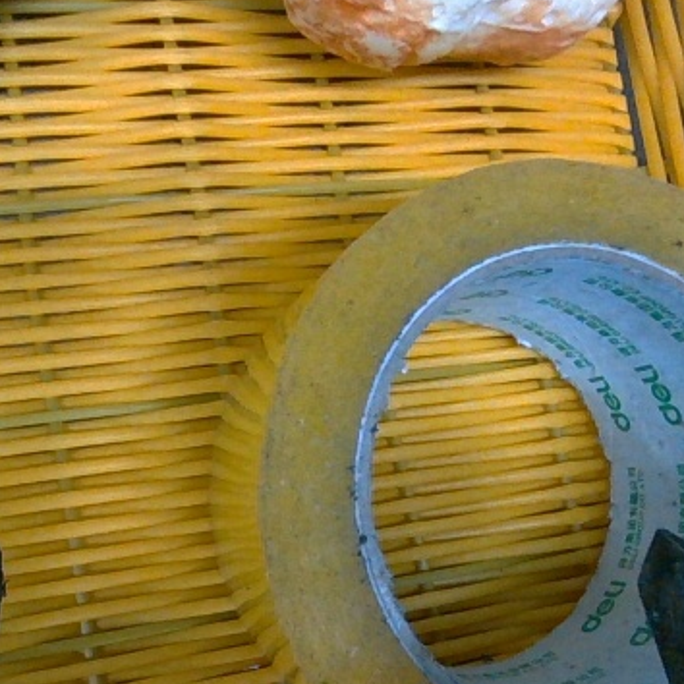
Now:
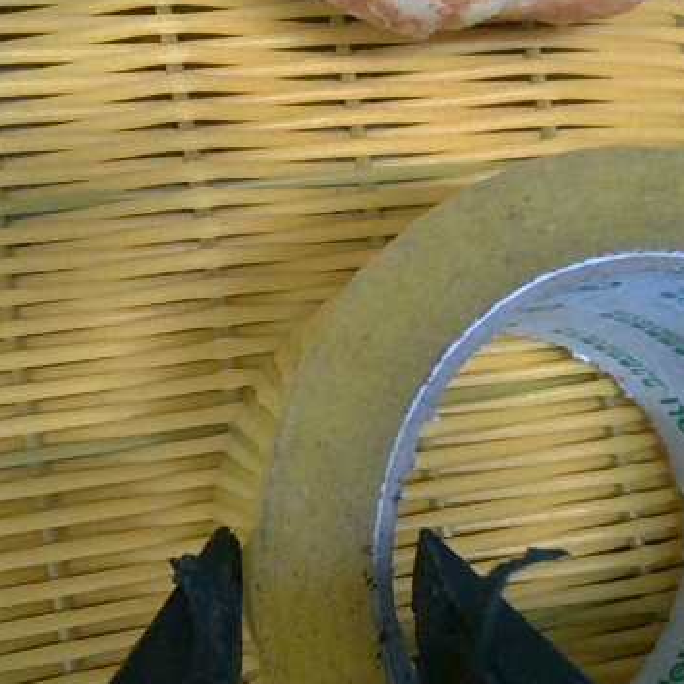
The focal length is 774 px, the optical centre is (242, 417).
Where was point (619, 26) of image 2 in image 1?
[555, 68]
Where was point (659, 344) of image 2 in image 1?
[586, 328]
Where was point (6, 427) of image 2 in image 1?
[31, 390]
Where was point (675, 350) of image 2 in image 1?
[599, 333]
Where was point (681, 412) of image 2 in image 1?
[606, 388]
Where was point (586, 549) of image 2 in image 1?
[527, 509]
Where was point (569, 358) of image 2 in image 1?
[513, 345]
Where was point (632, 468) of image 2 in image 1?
[566, 440]
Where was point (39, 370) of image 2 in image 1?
[60, 343]
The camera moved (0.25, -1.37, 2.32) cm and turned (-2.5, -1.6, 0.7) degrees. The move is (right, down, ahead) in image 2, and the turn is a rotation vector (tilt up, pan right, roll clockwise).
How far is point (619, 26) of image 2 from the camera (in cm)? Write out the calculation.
In image 1: (555, 68)
Lens distortion: small
Corrected for the turn = (555, 68) rotated by (2.5, 1.6, -0.7) degrees = (583, 18)
Parallax in x = 583 − 619 = -36 px
Pixels from centre = 583 − 242 = 341 px
Depth = (focal length × move right − pixels from centre × move ahead) / parallax = (774 × 0.25 − 341 × 2.32) / (-36) = (193.5 − 791.12) / (-36) = -597.62 / (-36) = 16.6 cm
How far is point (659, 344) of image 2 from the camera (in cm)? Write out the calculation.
In image 1: (586, 328)
Lens distortion: small
Corrected for the turn = (586, 328) rotated by (2.5, 1.6, -0.7) degrees = (613, 288)
Parallax in y = 288 − 344 = -56 px
Pixels from centre = 288 − 417 = -129 px
Depth = (focal length × move down − pixels from centre × move ahead) / parallax = (774 × (-1.37) − (-129) × 2.32) / (-56) = (-1060.38 − (-299.28)) / (-56) = -761.1 / (-56) = 13.6 cm
